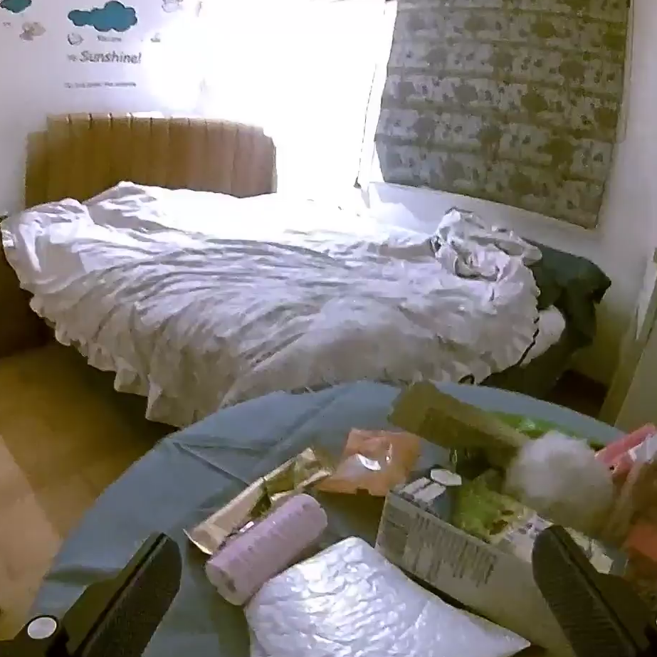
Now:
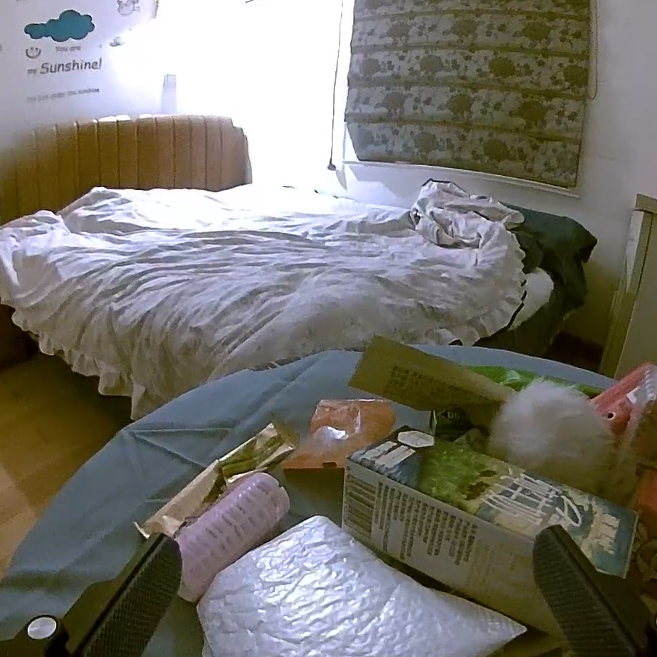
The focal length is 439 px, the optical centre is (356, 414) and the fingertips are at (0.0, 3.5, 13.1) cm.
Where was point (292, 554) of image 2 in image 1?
[336, 569]
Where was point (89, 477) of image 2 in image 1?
[135, 481]
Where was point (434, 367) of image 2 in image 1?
[463, 412]
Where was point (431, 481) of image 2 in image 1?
[461, 516]
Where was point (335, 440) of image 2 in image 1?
[368, 469]
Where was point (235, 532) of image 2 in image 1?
[281, 546]
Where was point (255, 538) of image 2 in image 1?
[297, 552]
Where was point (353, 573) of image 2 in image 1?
[390, 588]
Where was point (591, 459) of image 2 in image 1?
[593, 505]
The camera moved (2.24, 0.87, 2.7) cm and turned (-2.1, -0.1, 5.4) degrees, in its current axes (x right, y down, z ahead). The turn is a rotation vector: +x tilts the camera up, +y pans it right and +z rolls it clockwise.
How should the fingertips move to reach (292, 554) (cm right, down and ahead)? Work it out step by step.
Same point in image 1: (336, 569)
Lens distortion: small
With the camera's turn undone = (336, 569) rotated by (2.1, 0.1, -5.4) degrees = (351, 552)
Disparity in x = 351 - 292 = 59 px
Pixels from centre = 351 - 356 = -5 px
Depth = (focal length * move right - pixels from centre * move ahead) / disparity = (439 * 2.24 - (-5) * 2.7) / 59 = (983.36 - (-13.5)) / 59 = 996.86 / 59 = 16.9 cm
Right of the camera ~ -2.5 cm
Down from the camera ~ 5.6 cm
From the fingertips = (right, down, depth) - fingertips = (-2.5, 5.6, 16.9) - (0.0, 3.5, 13.1) = (-2.5, 2.1, 3.8) cm
If I closed now, would that point be between the fingertips? no
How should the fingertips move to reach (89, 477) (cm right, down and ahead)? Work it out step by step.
Same point in image 1: (135, 481)
Lens distortion: too large to triangulate
Depth by eye ~ 21.4 cm
Right of the camera ~ -15.1 cm
Down from the camera ~ 3.6 cm
From the fingertips = (right, down, depth) - fingertips = (-15.1, 3.6, 21.4) - (0.0, 3.5, 13.1) = (-15.1, 0.1, 8.3) cm
If I closed now, would that point be between the fingertips? no
